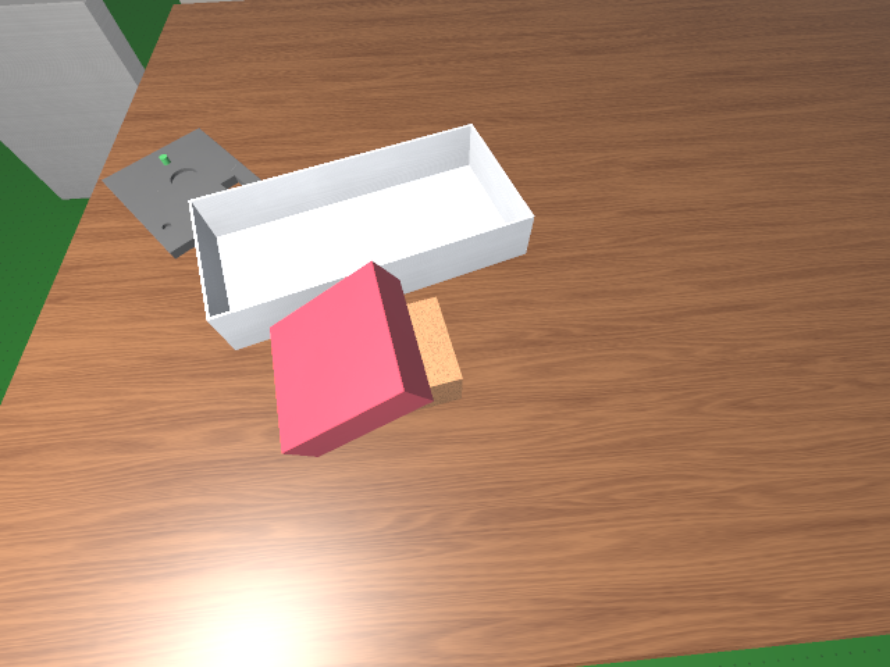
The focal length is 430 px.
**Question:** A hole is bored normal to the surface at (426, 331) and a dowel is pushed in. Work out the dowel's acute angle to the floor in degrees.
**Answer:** 90

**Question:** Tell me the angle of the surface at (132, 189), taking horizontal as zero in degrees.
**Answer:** 0

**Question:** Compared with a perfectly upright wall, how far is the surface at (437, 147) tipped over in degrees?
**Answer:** 0

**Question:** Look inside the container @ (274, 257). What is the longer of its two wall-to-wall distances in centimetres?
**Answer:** 24.8

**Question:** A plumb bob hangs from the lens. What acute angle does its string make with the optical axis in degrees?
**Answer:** 29

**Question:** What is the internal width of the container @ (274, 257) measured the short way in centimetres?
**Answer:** 11.9

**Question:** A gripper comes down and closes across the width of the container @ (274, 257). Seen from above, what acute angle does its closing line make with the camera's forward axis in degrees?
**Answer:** 22

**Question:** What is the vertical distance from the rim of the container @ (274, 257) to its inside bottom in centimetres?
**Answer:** 4.4

